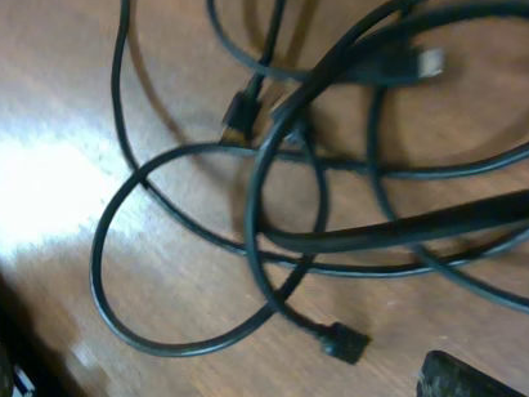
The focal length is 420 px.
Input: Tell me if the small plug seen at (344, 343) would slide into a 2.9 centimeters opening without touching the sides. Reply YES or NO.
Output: YES
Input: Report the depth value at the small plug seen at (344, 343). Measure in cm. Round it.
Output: 18 centimeters
